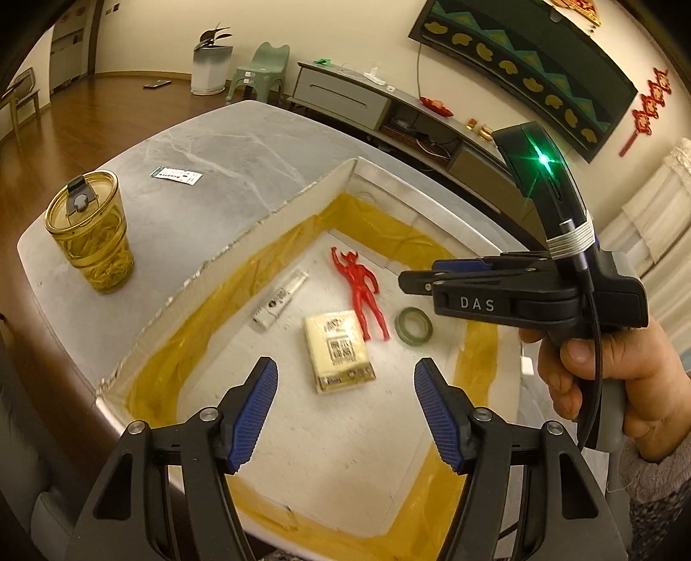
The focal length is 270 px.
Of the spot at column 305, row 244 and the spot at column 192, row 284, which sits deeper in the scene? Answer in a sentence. In terms of distance to the camera, between the spot at column 305, row 244 and the spot at column 192, row 284 the larger belongs to the spot at column 305, row 244.
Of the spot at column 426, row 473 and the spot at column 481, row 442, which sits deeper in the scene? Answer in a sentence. In terms of distance to the camera, between the spot at column 426, row 473 and the spot at column 481, row 442 the larger belongs to the spot at column 426, row 473.
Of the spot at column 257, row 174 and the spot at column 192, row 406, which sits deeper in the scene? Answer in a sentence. In terms of distance to the camera, between the spot at column 257, row 174 and the spot at column 192, row 406 the larger belongs to the spot at column 257, row 174.
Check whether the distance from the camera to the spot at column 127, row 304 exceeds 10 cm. yes
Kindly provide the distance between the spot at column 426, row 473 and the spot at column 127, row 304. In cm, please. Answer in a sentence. The distance of the spot at column 426, row 473 from the spot at column 127, row 304 is about 34.0 cm.
